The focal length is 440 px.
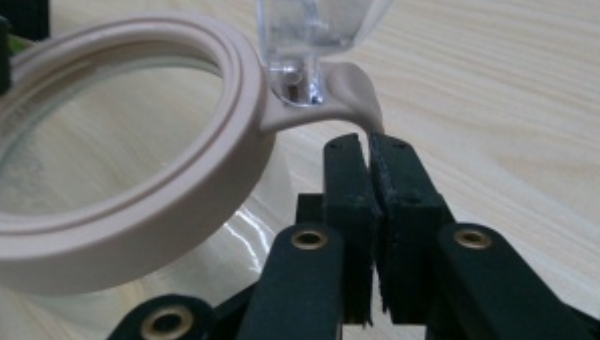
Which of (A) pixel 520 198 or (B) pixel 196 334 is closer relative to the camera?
(B) pixel 196 334

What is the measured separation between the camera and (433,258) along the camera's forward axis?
7.2 cm

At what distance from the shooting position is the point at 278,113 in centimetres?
8.5

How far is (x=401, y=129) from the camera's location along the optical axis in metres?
0.210

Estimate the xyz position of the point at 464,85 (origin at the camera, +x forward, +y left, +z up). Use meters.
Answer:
(0.222, -0.086, 0.044)

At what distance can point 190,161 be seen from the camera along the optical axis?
0.075 metres

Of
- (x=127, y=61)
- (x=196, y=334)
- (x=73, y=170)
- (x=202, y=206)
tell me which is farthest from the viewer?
(x=73, y=170)

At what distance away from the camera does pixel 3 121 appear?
10.2cm

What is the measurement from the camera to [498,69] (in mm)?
225

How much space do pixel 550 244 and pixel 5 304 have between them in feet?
0.706

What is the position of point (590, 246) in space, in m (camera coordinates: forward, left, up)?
(0.159, -0.110, -0.029)

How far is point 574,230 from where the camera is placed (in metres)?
0.164

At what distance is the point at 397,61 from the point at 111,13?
21.5cm

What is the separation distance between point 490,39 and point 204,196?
22.4 cm

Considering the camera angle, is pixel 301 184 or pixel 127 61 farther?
pixel 301 184

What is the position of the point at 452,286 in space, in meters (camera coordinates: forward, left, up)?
(0.065, -0.023, -0.017)

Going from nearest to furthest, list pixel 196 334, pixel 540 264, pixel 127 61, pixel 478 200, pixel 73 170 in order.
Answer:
1. pixel 196 334
2. pixel 127 61
3. pixel 540 264
4. pixel 478 200
5. pixel 73 170

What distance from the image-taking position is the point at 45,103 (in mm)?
123

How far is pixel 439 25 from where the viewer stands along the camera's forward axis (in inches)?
10.10

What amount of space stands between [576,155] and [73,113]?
0.856ft

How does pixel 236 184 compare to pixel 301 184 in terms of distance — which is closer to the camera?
pixel 236 184

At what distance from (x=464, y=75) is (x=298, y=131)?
0.094 m

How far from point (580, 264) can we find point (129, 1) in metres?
0.331
